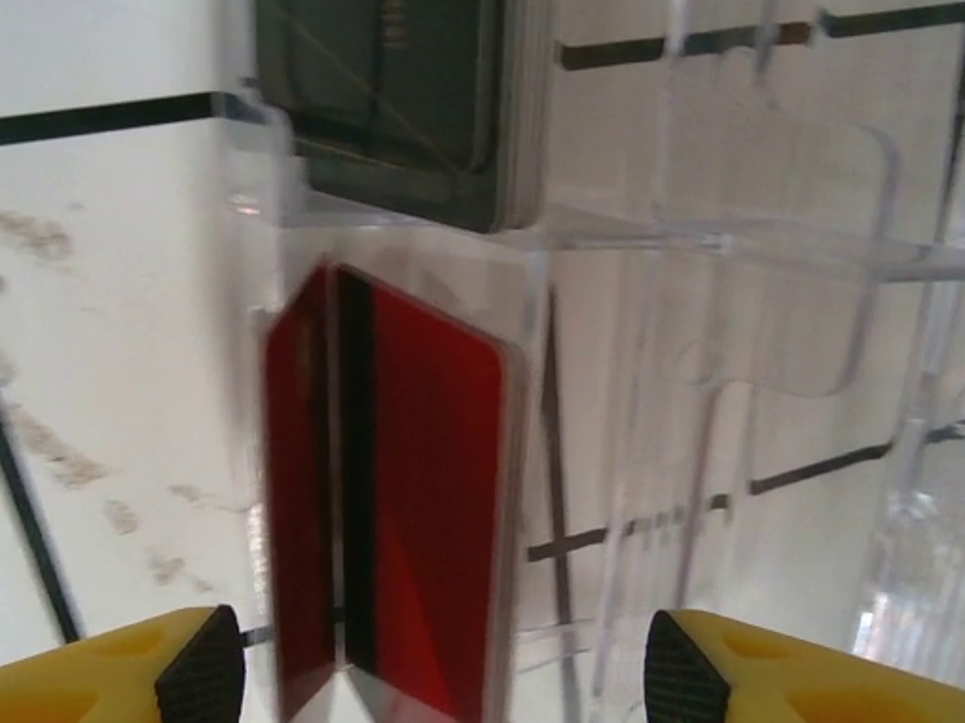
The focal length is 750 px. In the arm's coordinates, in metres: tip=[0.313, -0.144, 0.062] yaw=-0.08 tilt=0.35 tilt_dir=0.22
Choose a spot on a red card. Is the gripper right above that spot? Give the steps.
Red card: pixel (400, 519)
Where the gripper would land: (379, 519)
Offset right in the image ≈ 0.004 m
Offset up in the image ≈ 0.000 m
Image right, in the arm's axes = (cos(yaw), sin(yaw)) = (cos(-0.08), sin(-0.08)) = (0.997, -0.080)
Image up, in the arm's axes = (-sin(yaw), cos(yaw)) = (0.080, 0.997)
Move = offset right × image right + offset up × image up = 0.004 × (0.997, -0.080) + 0.000 × (0.080, 0.997) = (0.004, 0.000) m
Target = tip + move = (0.313, -0.144) + (0.004, 0.000) = (0.317, -0.144) m
Distance to move = √(0.004² + 0.000²) = 0.004 m
Lined up (within 0.02 m)? 0.004 < 0.02, so yes
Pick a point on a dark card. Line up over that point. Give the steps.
Dark card: pixel (389, 44)
Where the gripper would land: (379, 519)
Offset right in the image ≈ 0.000 m
Offset up in the image ≈ 0.070 m
Image right, in the arm's axes = (cos(yaw), sin(yaw)) = (cos(-0.08), sin(-0.08)) = (0.997, -0.080)
Image up, in the arm's axes = (-sin(yaw), cos(yaw)) = (0.080, 0.997)
Move = offset right × image right + offset up × image up = 0.000 × (0.997, -0.080) + 0.070 × (0.080, 0.997) = (0.006, 0.070) m
Target = tip + move = (0.313, -0.144) + (0.006, 0.070) = (0.319, -0.074) m
Distance to move = √(0.006² + 0.070²) = 0.070 m
Already lined up (within 0.02 m)? 0.070 ≥ 0.02, so no
